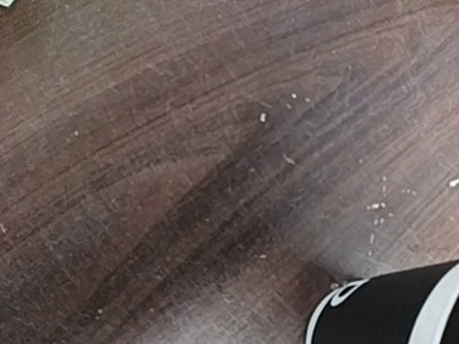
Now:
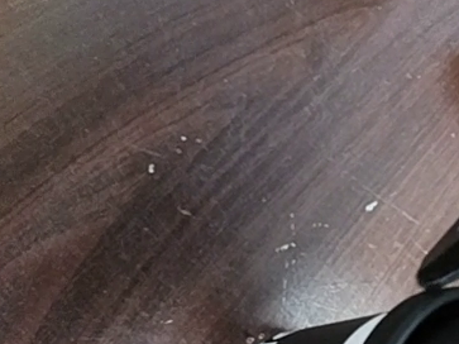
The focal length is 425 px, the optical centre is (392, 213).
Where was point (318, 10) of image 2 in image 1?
[416, 2]
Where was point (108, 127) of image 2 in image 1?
[226, 76]
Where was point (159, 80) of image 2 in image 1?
[276, 43]
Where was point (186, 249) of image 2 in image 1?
[287, 193]
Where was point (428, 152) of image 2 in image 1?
out of view
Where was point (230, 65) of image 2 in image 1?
[339, 39]
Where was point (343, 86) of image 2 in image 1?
[436, 72]
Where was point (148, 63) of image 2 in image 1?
[266, 27]
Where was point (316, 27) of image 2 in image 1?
[415, 16]
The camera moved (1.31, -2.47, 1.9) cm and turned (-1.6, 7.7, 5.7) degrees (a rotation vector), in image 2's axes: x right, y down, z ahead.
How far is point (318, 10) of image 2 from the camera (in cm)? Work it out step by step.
Match in image 1: (416, 2)
Lens distortion: too large to triangulate
Depth ≈ 24.8 cm
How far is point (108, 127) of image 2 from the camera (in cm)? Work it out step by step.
Match in image 1: (226, 76)
Lens distortion: too large to triangulate
Depth ≈ 15.7 cm
